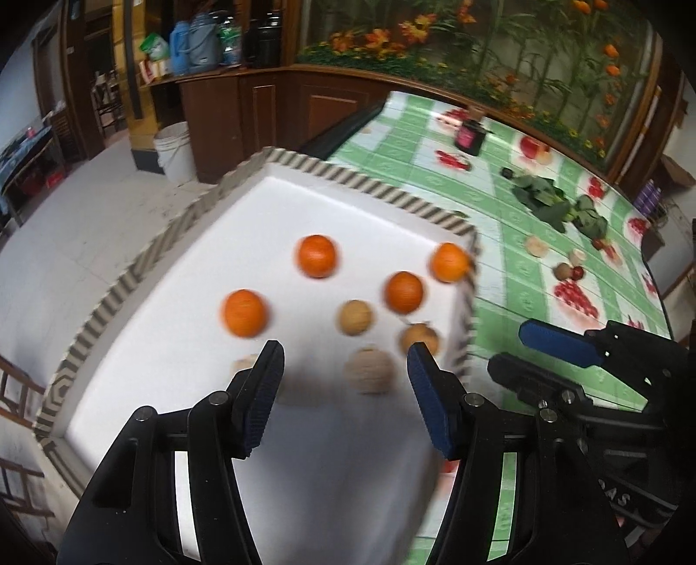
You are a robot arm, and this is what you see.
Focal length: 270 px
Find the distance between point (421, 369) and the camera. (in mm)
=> 97
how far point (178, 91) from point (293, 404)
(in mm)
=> 2037
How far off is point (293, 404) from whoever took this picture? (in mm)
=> 146
